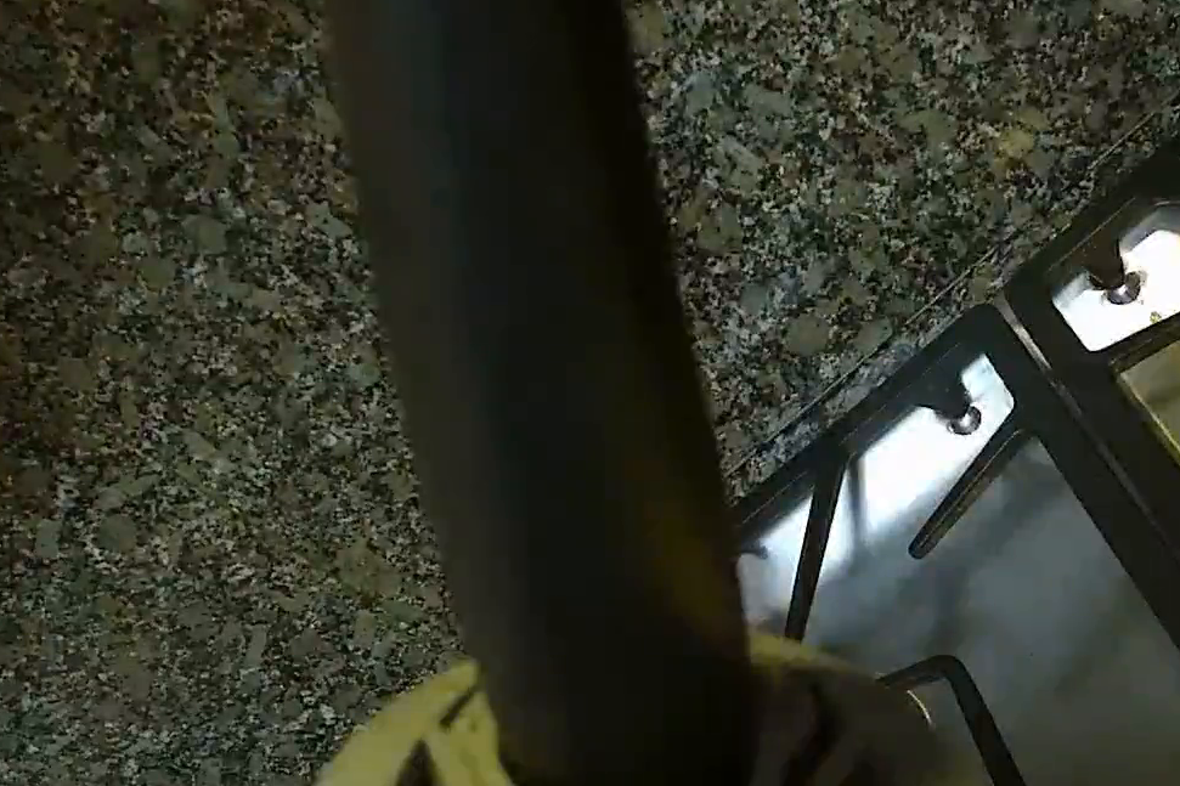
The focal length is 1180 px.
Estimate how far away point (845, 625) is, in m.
0.445
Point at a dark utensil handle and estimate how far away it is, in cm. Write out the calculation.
Position in the image: (538, 345)
Edge pixels: (403, 399), (688, 339)
Size in pixels = √((688 - 403)² + (399 - 339)²) = 291 px
True size ≈ 2.1 cm
Distance from the camera = focal length × true size / size in pixels = 1180 × 2.1 / 291 = 8.5 cm
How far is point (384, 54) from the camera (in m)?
0.078
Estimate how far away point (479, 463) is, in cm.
8.5
